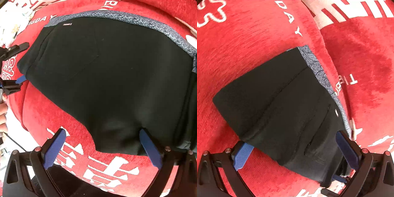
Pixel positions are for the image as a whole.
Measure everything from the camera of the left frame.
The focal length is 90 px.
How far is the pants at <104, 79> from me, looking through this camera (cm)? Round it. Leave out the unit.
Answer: 12
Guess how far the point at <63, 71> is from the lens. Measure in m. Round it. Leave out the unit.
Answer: 0.15
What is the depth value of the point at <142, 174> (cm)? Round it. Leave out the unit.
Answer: 11
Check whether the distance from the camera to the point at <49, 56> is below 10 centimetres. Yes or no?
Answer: no
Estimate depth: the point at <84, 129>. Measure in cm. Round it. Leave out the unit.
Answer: 14
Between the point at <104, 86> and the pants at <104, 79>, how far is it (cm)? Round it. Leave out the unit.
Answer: 1
